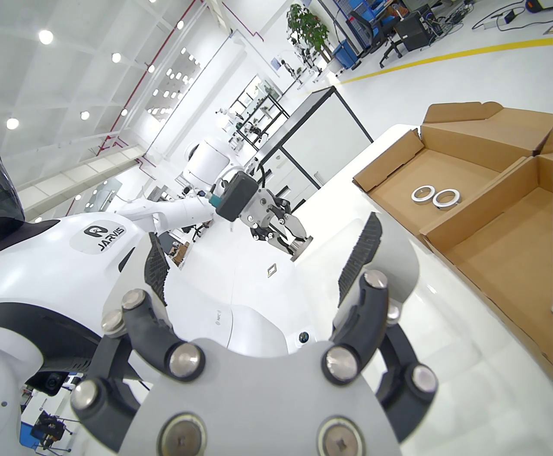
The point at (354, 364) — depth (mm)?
It's 52 mm away.

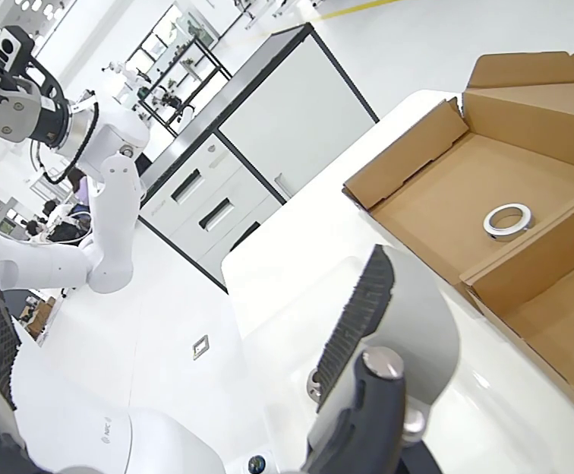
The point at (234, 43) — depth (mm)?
It's 5132 mm away.

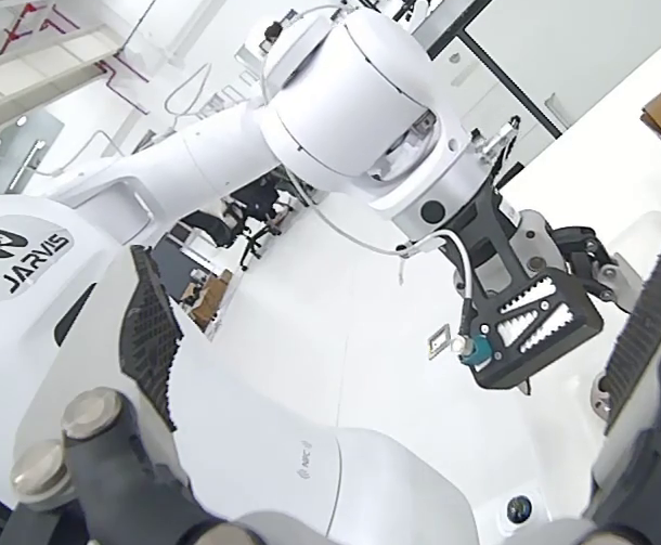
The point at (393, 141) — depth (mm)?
It's 314 mm away.

